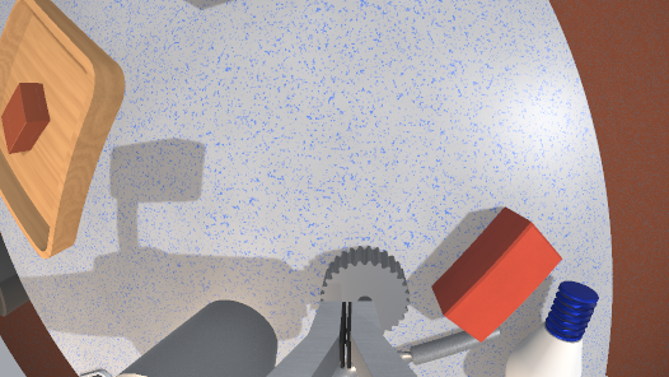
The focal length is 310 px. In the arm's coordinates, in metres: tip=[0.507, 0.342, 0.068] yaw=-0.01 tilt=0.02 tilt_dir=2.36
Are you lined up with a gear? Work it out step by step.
Gear: pixel (368, 283)
Where the gripper would land: (349, 289)
Error right in the picture ≈ 0.009 m
Error up in the picture ≈ 0.004 m
Picture right, in the arm's axes = (cos(yaw), sin(yaw)) = (cos(-0.01), sin(-0.01)) = (1.000, -0.010)
Picture up, in the arm's axes = (-sin(yaw), cos(yaw)) = (0.010, 1.000)
Move = error right × picture right + error up × picture up = 0.009 × (1.000, -0.010) + 0.004 × (0.010, 1.000) = (0.009, 0.004) m
New position = tip + move = (0.507, 0.342) + (0.009, 0.004) = (0.516, 0.346) m
Distance to move = √(0.009² + 0.004²) = 0.010 m
Lined up (within 0.02 m)? 0.010 < 0.02, so yes
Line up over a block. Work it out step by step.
Block: pixel (495, 274)
Where the gripper would land: (349, 289)
Error right in the picture ≈ 0.064 m
Error up in the picture ≈ 0.012 m
Picture right, in the arm's axes = (cos(yaw), sin(yaw)) = (cos(-0.01), sin(-0.01)) = (1.000, -0.010)
Picture up, in the arm's axes = (-sin(yaw), cos(yaw)) = (0.010, 1.000)
Move = error right × picture right + error up × picture up = 0.064 × (1.000, -0.010) + 0.012 × (0.010, 1.000) = (0.064, 0.011) m
New position = tip + move = (0.507, 0.342) + (0.064, 0.011) = (0.571, 0.353) m
Distance to move = √(0.064² + 0.011²) = 0.065 m
Lined up to begin with (within 0.02 m)? 0.065 ≥ 0.02, so no
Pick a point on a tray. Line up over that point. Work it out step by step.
Tray: pixel (61, 124)
Where the gripper would land: (349, 289)
Error right in the picture ≈ -0.199 m
Error up in the picture ≈ 0.095 m
Picture right, in the arm's axes = (cos(yaw), sin(yaw)) = (cos(-0.01), sin(-0.01)) = (1.000, -0.010)
Picture up, in the arm's axes = (-sin(yaw), cos(yaw)) = (0.010, 1.000)
Move = error right × picture right + error up × picture up = -0.199 × (1.000, -0.010) + 0.095 × (0.010, 1.000) = (-0.198, 0.097) m
New position = tip + move = (0.507, 0.342) + (-0.198, 0.097) = (0.309, 0.439) m
Distance to move = √((-0.198)² + 0.097²) = 0.220 m
Lined up to begin with (within 0.02 m)? 0.220 ≥ 0.02, so no
